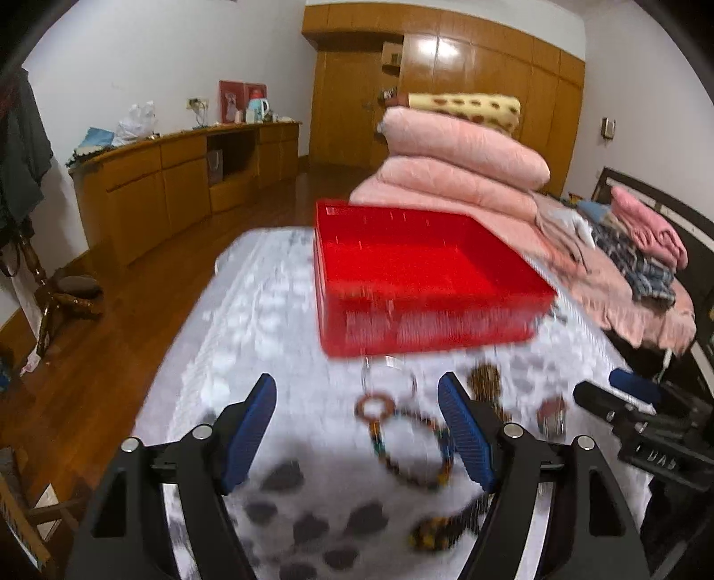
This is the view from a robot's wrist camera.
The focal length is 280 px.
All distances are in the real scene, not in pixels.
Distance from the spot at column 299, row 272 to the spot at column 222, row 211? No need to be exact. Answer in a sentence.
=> The spot at column 222, row 211 and the spot at column 299, row 272 sit about 69 inches from each other.
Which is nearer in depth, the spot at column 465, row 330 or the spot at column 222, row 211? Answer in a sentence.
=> When the spot at column 465, row 330 and the spot at column 222, row 211 are compared by distance to the camera, the closer is the spot at column 465, row 330.
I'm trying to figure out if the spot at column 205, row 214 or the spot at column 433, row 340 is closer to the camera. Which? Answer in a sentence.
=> Looking at the spot at column 205, row 214 and the spot at column 433, row 340, the camera sits closer to the spot at column 433, row 340.
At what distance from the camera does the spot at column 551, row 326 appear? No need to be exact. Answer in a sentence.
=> In camera coordinates, the spot at column 551, row 326 has a depth of 12 inches.
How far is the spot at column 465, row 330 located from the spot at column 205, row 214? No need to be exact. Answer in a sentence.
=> The estimated distance from the spot at column 205, row 214 to the spot at column 465, row 330 is 71 inches.
